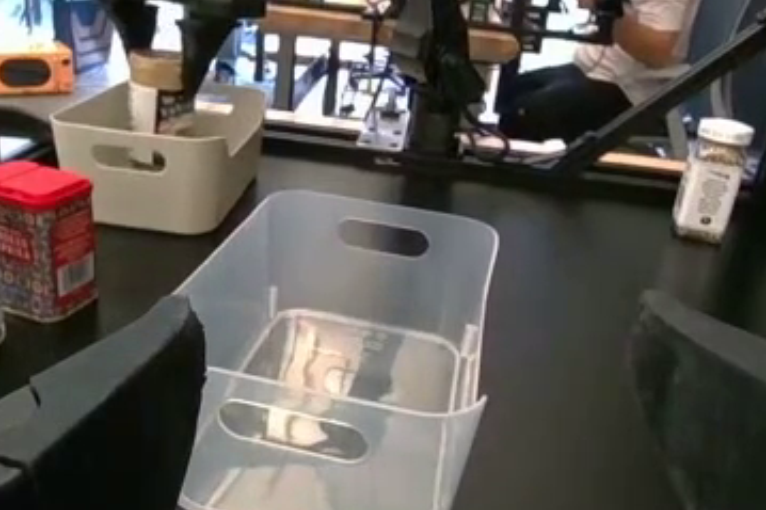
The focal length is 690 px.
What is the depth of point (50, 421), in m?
0.066
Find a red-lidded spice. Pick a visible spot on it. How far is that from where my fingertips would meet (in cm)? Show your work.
Where the fingertips would meet: at (416, 333), depth ≈ 11.0 cm
Red-lidded spice: at (35, 195), depth ≈ 40.7 cm
Forward = object depth - fingertip depth = 40.7 - 11.0 = 29.7 cm
Right of the fingertips ≈ -19.7 cm
Down from the fingertips ≈ -2.9 cm
Distance = sqrt(forward^2 + right^2 + down^2) = sqrt(29.7^2 + (-19.7)^2 + (-2.9)^2) = 35.8 cm
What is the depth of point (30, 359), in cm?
39.8
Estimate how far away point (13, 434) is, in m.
0.063
